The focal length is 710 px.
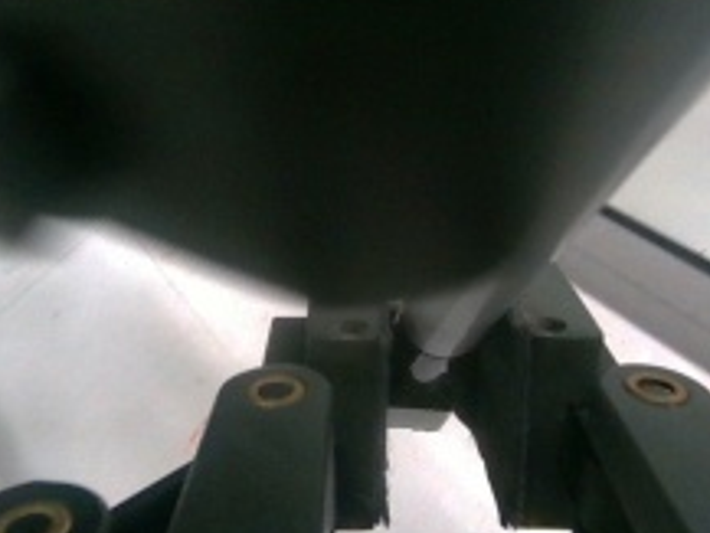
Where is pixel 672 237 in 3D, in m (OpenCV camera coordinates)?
(0.069, -0.007, 0.155)

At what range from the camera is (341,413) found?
79 millimetres

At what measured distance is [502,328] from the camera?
3.26 inches

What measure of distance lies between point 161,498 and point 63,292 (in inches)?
8.99

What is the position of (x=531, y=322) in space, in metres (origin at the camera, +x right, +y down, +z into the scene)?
(0.019, 0.006, 0.078)

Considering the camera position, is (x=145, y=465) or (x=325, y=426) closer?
(x=325, y=426)

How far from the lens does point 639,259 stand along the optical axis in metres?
0.190

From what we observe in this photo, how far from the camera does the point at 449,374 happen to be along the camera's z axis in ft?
0.315

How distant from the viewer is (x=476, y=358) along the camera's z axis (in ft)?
0.304

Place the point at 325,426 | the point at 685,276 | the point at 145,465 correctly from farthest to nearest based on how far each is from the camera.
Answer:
the point at 145,465 → the point at 685,276 → the point at 325,426

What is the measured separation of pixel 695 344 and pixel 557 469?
111 mm

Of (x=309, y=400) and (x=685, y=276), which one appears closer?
(x=309, y=400)

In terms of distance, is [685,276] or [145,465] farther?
[145,465]

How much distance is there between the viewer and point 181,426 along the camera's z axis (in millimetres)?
219

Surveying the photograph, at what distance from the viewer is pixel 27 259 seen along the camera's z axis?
0.299 meters

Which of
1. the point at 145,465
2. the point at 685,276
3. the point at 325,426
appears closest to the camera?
the point at 325,426

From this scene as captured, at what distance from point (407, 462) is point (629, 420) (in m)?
0.123

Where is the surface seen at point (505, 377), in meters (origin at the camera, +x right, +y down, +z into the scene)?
(0.017, 0.013, 0.082)

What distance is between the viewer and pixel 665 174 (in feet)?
0.508

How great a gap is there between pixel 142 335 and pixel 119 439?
3.8 cm

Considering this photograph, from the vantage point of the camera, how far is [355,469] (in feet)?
0.260

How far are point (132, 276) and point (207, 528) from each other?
0.738 feet
